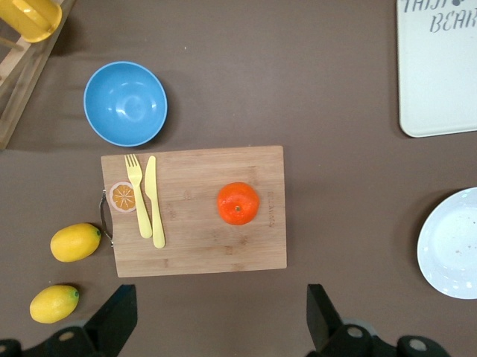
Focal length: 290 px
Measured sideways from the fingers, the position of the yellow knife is 6.1 inches to the left.
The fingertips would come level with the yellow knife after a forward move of 14.2 inches.
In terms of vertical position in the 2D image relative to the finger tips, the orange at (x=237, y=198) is further up.
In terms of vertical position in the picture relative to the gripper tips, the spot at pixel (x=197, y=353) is further down.
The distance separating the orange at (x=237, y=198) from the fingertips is 12.4 inches.
